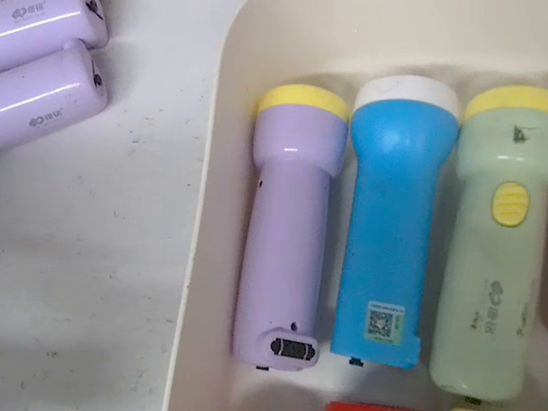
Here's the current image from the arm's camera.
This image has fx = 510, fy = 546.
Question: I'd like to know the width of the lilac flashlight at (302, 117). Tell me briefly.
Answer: 3.5 centimetres wide.

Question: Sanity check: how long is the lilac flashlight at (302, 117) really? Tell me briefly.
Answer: Probably 11.8 centimetres.

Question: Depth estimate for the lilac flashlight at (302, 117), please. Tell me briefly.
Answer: The lilac flashlight at (302, 117) sits about 23.2 centimetres away.

